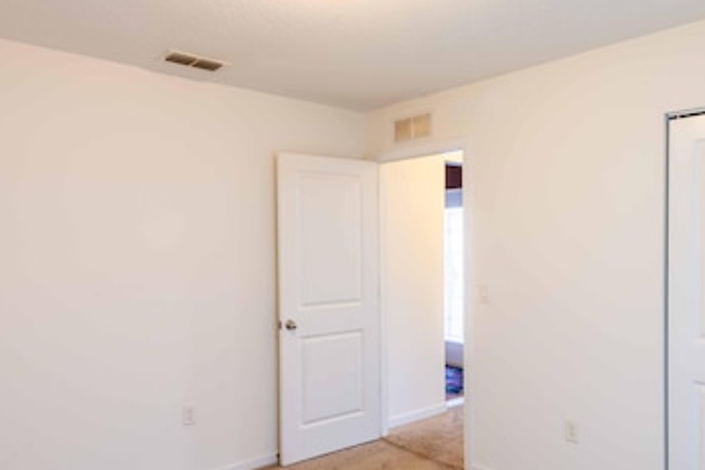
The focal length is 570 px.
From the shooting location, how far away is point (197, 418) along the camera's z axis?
3358 mm

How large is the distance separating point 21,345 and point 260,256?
1427 millimetres

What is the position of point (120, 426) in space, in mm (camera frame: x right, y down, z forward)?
(-1270, 1054, 3076)

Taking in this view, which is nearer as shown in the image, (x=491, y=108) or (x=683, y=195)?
(x=683, y=195)

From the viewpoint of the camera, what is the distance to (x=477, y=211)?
348cm

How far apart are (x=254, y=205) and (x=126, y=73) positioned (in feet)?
3.45

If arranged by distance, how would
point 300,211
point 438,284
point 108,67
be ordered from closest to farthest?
point 108,67 → point 300,211 → point 438,284

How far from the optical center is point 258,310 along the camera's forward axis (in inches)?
144

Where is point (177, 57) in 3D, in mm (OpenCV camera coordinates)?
(-917, -924, 3017)

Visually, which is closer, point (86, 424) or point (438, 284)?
point (86, 424)

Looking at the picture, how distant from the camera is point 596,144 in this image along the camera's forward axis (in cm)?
290

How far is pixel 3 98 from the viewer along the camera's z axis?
2.77 metres

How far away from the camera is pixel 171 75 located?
10.9ft

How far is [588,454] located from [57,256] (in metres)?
2.93

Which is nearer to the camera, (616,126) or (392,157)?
(616,126)

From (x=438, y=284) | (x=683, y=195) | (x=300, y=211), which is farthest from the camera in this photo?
(x=438, y=284)

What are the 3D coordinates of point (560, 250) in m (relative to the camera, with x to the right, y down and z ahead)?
(1.13, 0.09, 3.05)

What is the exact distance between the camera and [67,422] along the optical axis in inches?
115

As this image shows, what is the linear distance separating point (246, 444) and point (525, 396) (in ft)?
5.77

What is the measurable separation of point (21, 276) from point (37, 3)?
128 centimetres

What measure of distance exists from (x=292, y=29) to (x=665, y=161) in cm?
185

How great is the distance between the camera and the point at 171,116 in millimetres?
3314

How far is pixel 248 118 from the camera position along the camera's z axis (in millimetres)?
3651
